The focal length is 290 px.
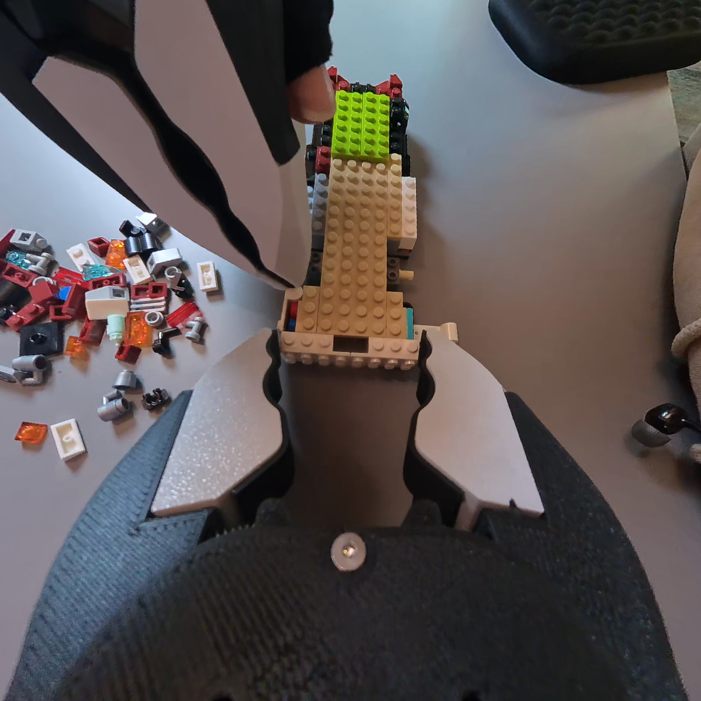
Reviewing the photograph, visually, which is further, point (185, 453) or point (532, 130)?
point (532, 130)

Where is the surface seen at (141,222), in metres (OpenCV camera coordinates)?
(-0.115, -0.070, 0.161)

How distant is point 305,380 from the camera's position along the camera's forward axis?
148mm

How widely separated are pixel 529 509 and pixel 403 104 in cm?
21.4

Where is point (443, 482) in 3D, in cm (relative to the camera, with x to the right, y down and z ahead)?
(2.1, 3.0, 6.6)

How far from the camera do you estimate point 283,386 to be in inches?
5.77

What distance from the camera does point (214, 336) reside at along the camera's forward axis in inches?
5.96

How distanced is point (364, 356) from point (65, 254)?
0.17 m

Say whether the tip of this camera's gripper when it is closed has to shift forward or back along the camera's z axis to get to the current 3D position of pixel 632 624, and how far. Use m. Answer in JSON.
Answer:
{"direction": "back", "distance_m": 0.099}

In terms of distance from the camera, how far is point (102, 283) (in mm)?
150

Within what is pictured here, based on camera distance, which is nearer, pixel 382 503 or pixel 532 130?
pixel 382 503

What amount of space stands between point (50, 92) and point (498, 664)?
0.16 metres

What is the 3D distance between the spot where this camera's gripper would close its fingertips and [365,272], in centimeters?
3.1

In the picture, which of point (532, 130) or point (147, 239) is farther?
point (532, 130)

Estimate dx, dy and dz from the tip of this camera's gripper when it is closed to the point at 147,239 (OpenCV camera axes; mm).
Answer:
(-107, -50, 12)

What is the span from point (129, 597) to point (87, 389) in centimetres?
13.0

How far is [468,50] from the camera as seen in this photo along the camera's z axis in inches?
9.16

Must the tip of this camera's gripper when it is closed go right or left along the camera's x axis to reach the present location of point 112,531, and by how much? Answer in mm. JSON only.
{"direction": "left", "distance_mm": 44}

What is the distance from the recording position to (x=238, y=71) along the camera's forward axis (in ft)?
0.23

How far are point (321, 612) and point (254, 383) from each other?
2.46 inches

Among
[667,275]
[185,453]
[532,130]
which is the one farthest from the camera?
[532,130]

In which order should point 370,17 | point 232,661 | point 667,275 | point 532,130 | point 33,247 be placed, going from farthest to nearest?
point 370,17, point 532,130, point 667,275, point 33,247, point 232,661

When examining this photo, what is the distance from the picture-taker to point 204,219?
4.16 inches

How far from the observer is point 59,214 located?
16.5cm

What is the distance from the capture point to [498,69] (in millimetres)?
228

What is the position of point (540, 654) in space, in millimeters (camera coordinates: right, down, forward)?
(26, 41, 40)

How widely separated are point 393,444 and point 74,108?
0.16m
